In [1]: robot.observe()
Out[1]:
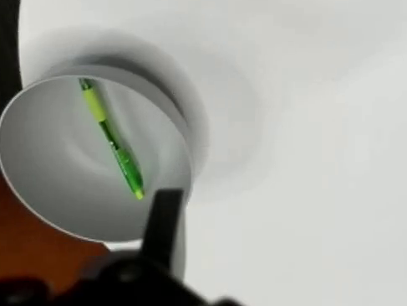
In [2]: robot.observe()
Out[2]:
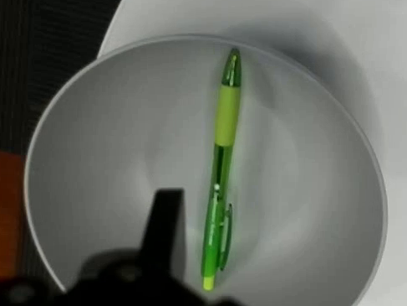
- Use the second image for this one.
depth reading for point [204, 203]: 356 millimetres
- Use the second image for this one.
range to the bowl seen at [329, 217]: 328 millimetres
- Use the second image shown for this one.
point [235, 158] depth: 343 millimetres
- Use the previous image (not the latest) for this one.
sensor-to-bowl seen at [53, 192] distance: 578 millimetres
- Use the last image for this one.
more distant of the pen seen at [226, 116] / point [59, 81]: point [59, 81]
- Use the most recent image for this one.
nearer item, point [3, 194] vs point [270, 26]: point [270, 26]
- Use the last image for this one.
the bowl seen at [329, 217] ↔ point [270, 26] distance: 106 millimetres
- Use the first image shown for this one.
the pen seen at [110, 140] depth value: 565 millimetres
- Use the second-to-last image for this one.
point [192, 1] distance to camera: 497 millimetres
